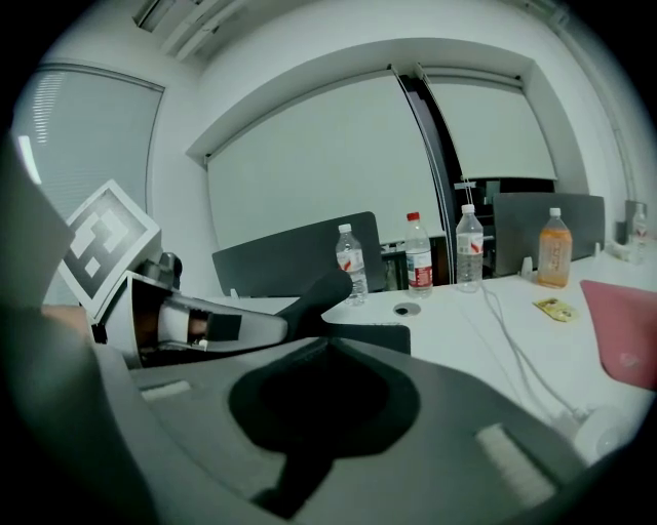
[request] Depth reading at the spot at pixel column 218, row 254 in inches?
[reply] 26.7 inches
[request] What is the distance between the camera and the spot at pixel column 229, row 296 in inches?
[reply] 29.2 inches
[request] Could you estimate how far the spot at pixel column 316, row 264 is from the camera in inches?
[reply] 20.1 inches
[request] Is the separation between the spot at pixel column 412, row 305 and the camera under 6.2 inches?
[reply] no
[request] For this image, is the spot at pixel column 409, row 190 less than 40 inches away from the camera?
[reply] yes
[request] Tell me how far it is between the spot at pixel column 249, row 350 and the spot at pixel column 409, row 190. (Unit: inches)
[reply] 26.7 inches
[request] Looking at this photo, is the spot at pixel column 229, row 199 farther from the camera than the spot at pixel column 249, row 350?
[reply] yes
